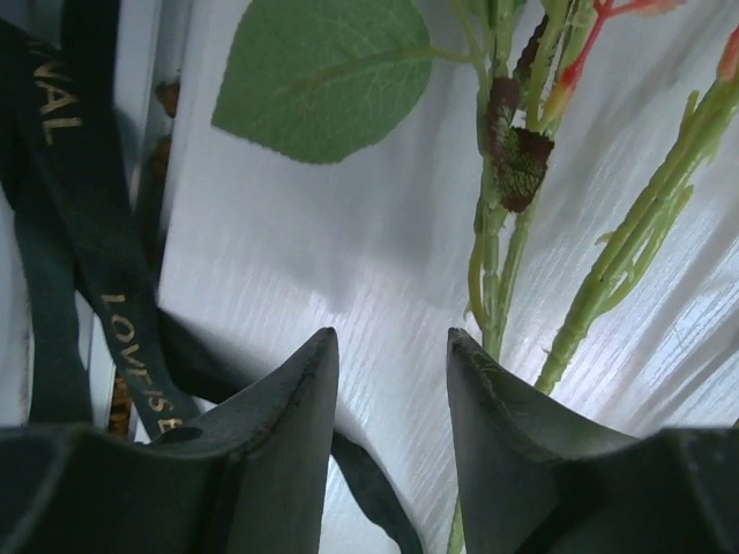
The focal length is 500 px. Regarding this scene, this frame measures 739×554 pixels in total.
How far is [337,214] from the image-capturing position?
0.14 m

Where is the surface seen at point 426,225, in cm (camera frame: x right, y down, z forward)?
(1.7, -1.5, 14.3)

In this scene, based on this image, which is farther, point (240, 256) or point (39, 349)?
point (39, 349)

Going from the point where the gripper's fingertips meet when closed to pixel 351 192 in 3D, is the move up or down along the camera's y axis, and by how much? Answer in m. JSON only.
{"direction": "up", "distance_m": 0.042}

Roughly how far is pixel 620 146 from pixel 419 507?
15.9cm

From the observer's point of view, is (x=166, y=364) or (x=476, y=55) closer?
(x=476, y=55)

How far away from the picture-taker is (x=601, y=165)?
132mm

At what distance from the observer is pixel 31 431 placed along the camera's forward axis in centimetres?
3.6

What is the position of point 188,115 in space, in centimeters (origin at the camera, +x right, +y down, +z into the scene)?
(-4.7, -4.2, 13.2)

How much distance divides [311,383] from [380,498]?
4.68 inches

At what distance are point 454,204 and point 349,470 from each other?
111 mm

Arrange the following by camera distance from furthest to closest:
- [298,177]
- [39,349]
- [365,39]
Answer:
1. [39,349]
2. [298,177]
3. [365,39]

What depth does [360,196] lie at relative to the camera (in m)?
0.14

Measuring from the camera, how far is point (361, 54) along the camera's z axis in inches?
4.53

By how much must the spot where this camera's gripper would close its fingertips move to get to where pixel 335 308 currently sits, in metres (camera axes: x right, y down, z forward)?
(-0.017, -0.008, 0.009)

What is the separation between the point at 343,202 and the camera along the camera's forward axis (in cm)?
14.1

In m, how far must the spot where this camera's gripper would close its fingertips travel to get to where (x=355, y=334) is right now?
0.02

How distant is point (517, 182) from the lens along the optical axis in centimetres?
11.3

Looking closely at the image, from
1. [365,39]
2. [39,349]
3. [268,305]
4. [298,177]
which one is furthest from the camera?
[39,349]

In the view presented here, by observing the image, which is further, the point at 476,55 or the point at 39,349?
the point at 39,349

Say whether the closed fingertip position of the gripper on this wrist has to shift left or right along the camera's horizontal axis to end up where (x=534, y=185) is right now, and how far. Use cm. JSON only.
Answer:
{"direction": "right", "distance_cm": 3.2}

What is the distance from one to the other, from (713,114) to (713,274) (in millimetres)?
54

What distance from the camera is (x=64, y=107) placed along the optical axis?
139 mm

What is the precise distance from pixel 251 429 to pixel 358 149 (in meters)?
0.08

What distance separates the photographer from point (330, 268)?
151mm

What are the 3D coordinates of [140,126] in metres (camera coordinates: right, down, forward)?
(-0.067, -0.044, 0.149)

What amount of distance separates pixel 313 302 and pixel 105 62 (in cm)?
9.1
